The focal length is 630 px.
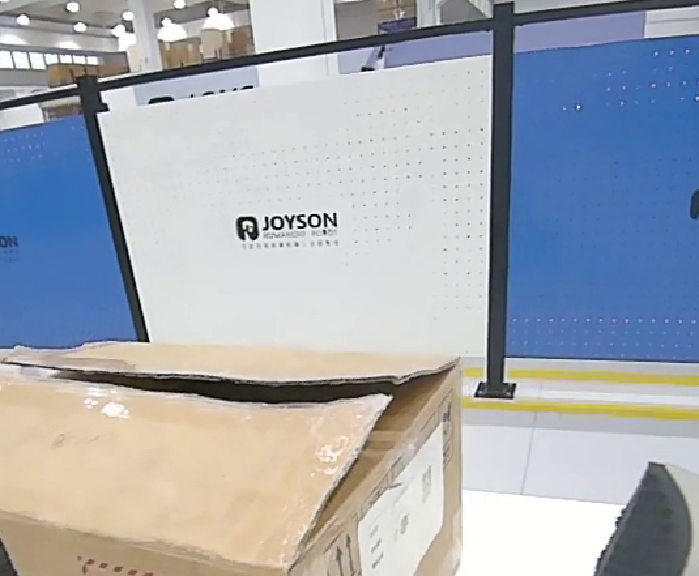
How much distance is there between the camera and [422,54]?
7.255 ft

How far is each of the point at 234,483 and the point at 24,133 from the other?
2644 millimetres

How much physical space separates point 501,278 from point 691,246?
1.960ft

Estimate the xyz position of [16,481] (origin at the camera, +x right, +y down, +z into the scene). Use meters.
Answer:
(-0.175, 0.100, 0.304)

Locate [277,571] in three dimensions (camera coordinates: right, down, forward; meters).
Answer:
(-0.030, 0.108, 0.220)

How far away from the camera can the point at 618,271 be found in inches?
83.64

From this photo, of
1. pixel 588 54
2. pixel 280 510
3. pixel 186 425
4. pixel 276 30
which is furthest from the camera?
pixel 276 30

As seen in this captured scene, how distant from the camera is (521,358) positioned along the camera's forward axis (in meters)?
2.32

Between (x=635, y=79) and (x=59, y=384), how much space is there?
1969 mm

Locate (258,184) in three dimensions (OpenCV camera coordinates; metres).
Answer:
(-0.357, -0.336, 2.397)

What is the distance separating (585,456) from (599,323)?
2.014 feet

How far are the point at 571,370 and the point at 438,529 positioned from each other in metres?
2.06

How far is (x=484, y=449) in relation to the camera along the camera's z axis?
1.79m

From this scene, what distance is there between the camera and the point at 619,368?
2245 millimetres

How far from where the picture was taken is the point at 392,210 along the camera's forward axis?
2.30m

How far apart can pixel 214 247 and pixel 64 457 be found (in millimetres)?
2222

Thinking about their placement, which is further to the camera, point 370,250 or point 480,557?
point 370,250

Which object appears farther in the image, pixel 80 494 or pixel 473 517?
pixel 473 517

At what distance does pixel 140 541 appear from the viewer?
0.802 feet

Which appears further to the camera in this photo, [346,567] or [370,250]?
[370,250]

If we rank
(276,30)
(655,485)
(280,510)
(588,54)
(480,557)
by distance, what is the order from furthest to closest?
1. (276,30)
2. (588,54)
3. (480,557)
4. (280,510)
5. (655,485)

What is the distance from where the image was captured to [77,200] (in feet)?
8.37

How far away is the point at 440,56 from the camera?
2202 millimetres
